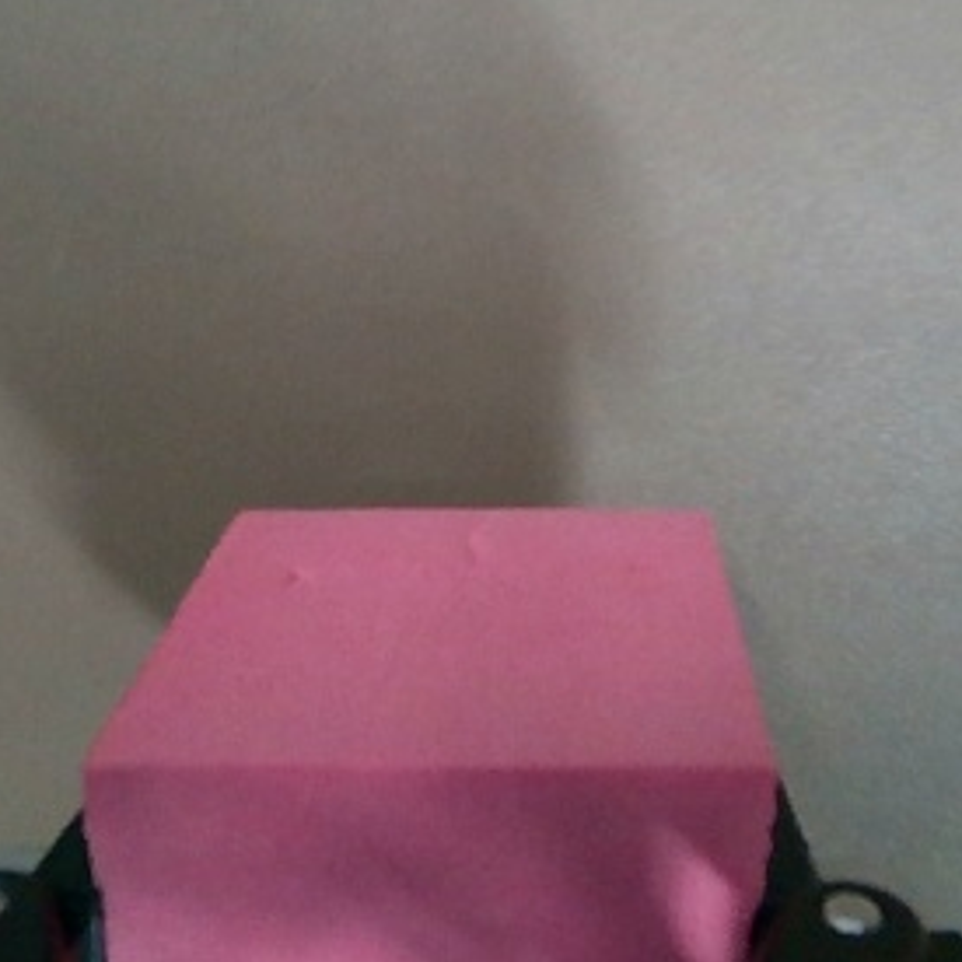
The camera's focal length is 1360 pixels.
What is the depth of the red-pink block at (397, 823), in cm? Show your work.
Physical span ≈ 5.9 cm
Edge pixels: (89, 823), (771, 823)
Span in the image = 771 - 89 = 682 px
Depth = focal length × physical span / span in the image = 1360 × 5.9 / 682 = 11.8 cm
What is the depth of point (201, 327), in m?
0.206
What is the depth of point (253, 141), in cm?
19.8
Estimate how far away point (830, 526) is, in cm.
21.6
